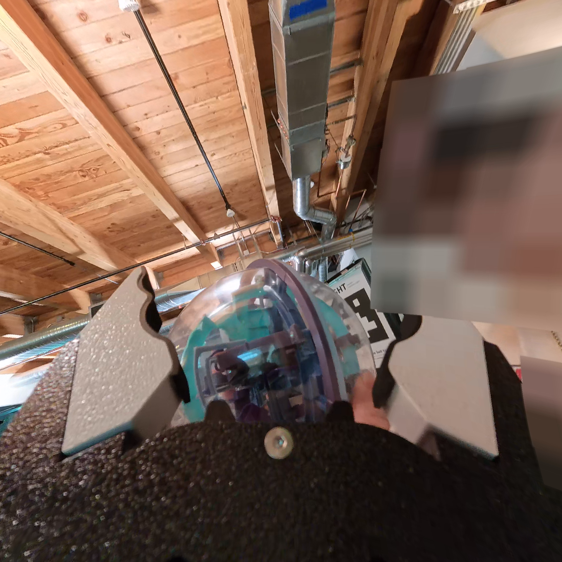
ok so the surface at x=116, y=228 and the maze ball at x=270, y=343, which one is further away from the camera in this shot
The surface at x=116, y=228.
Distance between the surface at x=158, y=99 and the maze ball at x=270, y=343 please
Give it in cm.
274.2cm.
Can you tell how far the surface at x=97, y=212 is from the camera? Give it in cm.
289.5cm.
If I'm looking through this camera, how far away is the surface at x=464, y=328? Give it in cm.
8.4cm.
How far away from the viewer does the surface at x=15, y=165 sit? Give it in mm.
2143mm.
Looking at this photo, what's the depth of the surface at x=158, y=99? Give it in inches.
81.2in.
